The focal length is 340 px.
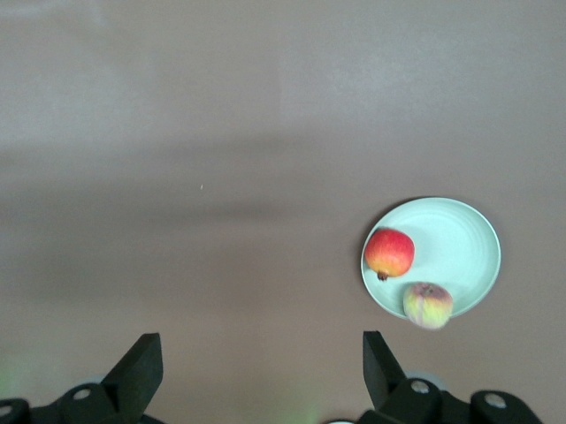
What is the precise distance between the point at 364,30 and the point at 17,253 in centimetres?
76.9

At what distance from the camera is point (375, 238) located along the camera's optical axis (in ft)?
1.735

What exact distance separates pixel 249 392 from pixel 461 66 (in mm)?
713

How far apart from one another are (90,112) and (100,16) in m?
0.153

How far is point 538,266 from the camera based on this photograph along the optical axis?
56.6 centimetres

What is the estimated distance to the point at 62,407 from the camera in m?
0.097

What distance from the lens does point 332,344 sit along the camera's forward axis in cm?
65.7

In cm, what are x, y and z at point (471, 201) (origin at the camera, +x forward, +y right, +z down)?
(55.0, 30.1, -1.9)

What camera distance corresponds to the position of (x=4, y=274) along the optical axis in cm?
70.2

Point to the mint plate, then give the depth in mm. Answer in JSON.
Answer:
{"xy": [460, 247], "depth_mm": 568}

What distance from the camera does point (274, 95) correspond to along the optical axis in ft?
1.775

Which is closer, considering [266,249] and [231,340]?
[266,249]

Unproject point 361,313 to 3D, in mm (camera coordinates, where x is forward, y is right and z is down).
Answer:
(631, 140, 185)

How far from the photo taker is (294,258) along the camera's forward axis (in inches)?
24.26

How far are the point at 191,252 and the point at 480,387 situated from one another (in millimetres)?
605

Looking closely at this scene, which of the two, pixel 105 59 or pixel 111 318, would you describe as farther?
pixel 111 318

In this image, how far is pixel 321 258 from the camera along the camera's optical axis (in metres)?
0.610

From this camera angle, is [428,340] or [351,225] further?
[428,340]
